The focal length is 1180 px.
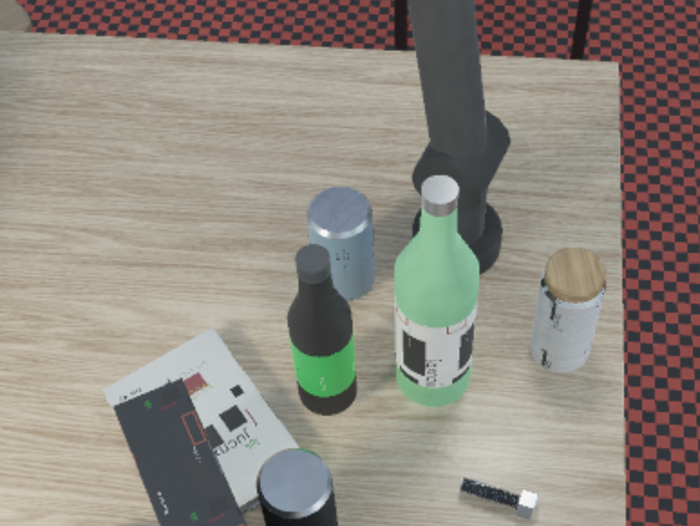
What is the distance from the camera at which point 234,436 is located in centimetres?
114.8

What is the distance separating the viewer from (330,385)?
3.704 ft

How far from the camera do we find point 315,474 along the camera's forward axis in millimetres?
1009

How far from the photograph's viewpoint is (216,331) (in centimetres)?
124.1

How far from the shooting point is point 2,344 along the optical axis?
48.92 inches

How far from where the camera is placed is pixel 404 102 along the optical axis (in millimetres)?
1418

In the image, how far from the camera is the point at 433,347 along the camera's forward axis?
3.560 ft

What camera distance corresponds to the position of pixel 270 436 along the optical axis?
1.147 m

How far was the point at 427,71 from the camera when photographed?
105.4cm
